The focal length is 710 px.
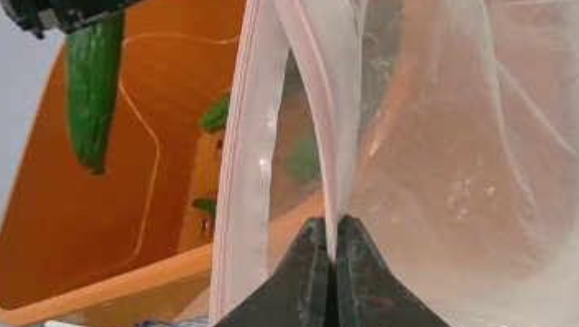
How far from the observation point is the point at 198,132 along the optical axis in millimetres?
617

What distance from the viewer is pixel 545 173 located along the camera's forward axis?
354 millimetres

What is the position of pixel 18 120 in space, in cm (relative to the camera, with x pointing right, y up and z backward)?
(-30.8, 5.0, -82.7)

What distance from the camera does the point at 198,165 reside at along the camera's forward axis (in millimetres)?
605

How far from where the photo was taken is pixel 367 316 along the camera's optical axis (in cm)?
9.2

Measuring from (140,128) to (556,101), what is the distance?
0.333 meters

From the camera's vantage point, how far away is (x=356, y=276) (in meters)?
0.108

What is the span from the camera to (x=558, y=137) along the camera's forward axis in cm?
36.8

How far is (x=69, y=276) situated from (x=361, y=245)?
40.5cm

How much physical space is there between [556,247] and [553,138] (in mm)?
58

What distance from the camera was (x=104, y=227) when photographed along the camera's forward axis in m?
0.528

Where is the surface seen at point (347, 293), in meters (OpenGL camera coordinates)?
(0.008, -0.018, -0.101)

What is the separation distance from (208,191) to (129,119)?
8.5 cm

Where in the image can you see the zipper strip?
(231, 140)

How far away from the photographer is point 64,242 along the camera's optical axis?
497 mm
